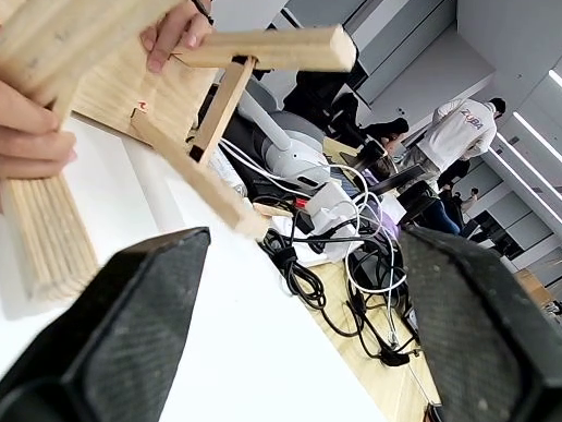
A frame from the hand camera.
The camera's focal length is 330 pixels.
Does the camera see point column 131, row 321 at a greater distance than point column 202, row 28?
A. Yes B. No
=> B
How far does the camera sit from point column 114, row 70?
A. 332 mm B. 201 mm C. 74 mm D. 122 mm
=> A
Estimate the distance between the camera and point column 215, row 336.
A. 305 mm B. 152 mm
=> A
In terms of distance from the camera, does point column 21, row 261 exceed point column 98, row 188?
A. Yes B. No
=> B
Range to point column 277, row 61?
A. 154 mm B. 278 mm
=> B
Tell me the distance between point column 202, row 28 and point column 21, row 261.
A. 67 mm B. 246 mm C. 35 mm D. 128 mm
=> B
